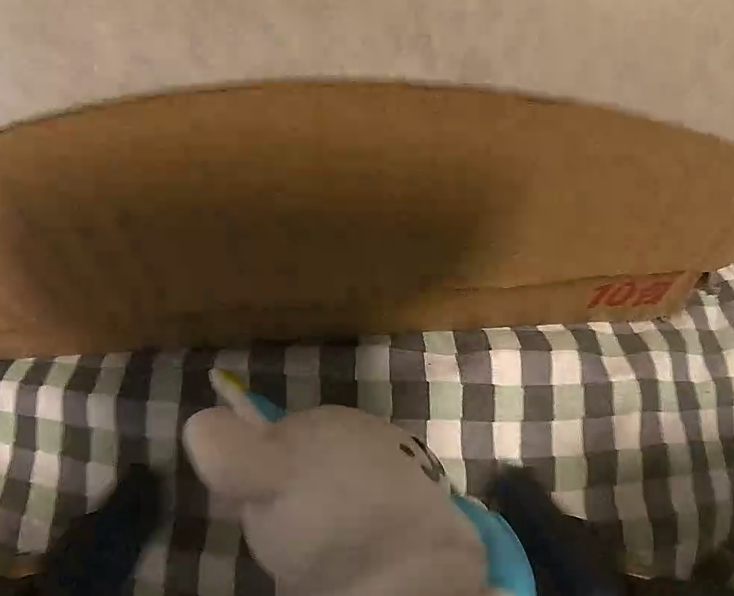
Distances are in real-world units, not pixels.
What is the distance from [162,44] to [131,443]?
99 mm

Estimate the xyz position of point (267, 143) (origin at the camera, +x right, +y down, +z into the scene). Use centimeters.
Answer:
(-1.3, -2.0, 5.7)

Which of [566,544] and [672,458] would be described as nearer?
[566,544]

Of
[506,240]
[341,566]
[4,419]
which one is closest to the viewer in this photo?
[341,566]

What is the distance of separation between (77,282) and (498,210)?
75 mm

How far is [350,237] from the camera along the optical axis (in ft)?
0.249

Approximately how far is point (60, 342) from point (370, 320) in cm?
8.6

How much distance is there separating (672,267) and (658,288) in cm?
1.2

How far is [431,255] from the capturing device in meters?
0.083

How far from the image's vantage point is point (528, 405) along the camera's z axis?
4.48 inches

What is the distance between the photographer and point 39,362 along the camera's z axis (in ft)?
0.377

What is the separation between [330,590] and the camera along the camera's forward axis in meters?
0.060

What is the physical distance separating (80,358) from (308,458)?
88 millimetres

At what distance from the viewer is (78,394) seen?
11.1cm

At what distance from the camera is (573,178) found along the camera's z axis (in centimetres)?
7.1

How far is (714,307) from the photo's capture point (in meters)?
0.136

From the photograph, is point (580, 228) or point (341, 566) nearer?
point (341, 566)

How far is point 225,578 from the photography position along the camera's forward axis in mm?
87

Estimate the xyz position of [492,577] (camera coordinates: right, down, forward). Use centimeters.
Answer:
(2.1, 4.4, 6.2)

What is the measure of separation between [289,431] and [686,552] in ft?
0.374

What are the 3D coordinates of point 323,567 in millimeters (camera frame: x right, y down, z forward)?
(-6, 41, 61)

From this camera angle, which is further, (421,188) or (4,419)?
(4,419)

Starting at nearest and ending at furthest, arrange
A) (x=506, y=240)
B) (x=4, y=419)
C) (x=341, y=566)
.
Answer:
(x=341, y=566)
(x=506, y=240)
(x=4, y=419)
